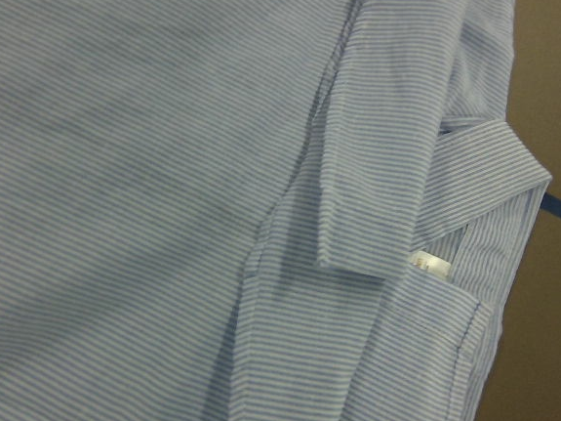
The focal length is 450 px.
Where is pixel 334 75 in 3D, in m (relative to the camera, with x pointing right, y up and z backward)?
(0.027, 0.067, -0.225)

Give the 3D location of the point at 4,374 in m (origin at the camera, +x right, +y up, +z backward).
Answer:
(-0.106, -0.063, -0.175)

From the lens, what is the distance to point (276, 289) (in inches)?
7.91

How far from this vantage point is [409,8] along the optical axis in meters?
0.226

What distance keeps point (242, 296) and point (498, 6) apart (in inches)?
8.49

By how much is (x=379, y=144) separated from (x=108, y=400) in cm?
16.1

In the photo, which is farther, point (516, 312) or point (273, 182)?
point (516, 312)

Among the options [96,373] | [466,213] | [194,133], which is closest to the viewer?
[96,373]

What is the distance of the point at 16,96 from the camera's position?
0.620 feet

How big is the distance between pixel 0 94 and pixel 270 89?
115 mm

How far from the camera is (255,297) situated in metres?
0.199

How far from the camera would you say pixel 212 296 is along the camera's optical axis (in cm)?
19.7

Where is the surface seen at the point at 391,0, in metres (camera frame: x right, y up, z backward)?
(0.057, 0.107, -0.228)

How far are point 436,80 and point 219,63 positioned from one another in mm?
106

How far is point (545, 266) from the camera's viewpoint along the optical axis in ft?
0.790

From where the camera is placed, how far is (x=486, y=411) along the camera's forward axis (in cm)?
22.3

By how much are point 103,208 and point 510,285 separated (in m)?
0.204

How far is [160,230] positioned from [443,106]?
14.6 cm

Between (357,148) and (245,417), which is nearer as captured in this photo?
(245,417)

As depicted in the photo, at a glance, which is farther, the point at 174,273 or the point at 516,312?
the point at 516,312

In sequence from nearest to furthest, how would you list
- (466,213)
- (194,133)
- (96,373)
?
(96,373) → (194,133) → (466,213)

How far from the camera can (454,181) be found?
0.226 metres

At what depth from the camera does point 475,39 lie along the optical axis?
0.809 feet
